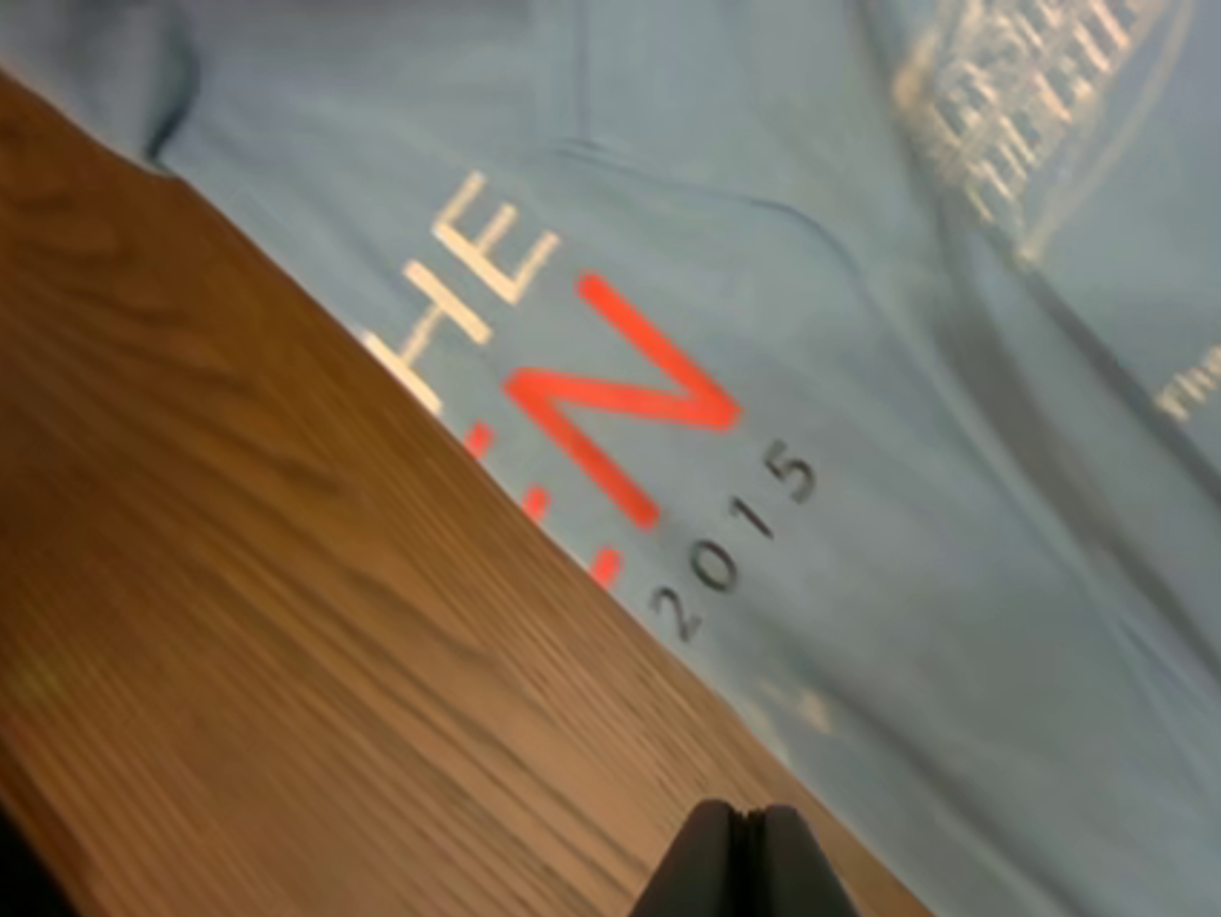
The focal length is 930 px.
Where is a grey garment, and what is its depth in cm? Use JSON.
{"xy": [895, 517], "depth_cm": 22.6}
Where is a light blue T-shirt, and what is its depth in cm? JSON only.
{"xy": [798, 305], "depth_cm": 23.0}
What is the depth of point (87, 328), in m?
0.311
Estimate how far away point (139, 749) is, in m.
0.320
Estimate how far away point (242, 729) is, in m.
0.304
